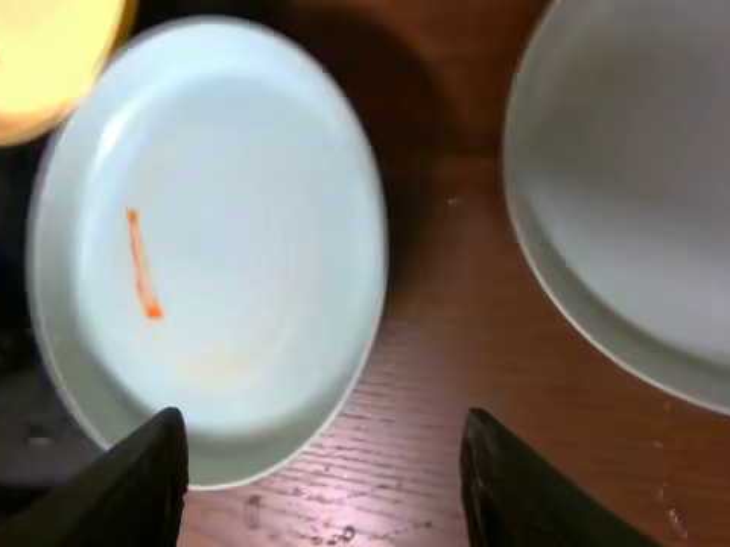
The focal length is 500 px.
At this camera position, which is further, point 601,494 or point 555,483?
point 601,494

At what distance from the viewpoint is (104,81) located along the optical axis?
199mm

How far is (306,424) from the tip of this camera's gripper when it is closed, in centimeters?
10.3

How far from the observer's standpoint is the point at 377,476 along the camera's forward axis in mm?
221

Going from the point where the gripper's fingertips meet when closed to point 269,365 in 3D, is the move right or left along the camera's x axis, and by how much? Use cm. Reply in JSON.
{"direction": "left", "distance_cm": 3.0}

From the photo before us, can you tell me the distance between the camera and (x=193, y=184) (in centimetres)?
20.4

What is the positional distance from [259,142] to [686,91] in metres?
0.159

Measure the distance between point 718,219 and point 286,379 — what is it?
170 mm

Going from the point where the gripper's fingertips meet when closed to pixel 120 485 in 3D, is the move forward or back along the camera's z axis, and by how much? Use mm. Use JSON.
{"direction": "back", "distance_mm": 31}

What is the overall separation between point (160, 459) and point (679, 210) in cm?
19.4

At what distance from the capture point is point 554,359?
0.205 meters

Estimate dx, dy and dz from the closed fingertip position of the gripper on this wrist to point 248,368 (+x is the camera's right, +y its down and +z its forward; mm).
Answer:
(-40, 5, 109)

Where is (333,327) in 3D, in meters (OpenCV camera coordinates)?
(-0.013, 0.021, 0.193)

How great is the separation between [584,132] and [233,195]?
0.140 meters

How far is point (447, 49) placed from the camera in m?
0.205

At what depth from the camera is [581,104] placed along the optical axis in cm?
19.5

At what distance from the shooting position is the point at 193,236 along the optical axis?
20.7cm

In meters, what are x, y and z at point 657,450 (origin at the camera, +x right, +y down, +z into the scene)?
(0.112, 0.068, 0.201)

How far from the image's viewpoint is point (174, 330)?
8.31 inches

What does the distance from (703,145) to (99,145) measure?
0.786 ft

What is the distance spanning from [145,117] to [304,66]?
0.249 ft

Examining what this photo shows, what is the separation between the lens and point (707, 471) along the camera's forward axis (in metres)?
0.198

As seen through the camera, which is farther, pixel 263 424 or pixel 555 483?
pixel 263 424

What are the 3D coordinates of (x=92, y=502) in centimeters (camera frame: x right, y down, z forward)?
(-3.4, 2.8, 5.8)

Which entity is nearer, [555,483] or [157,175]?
[555,483]
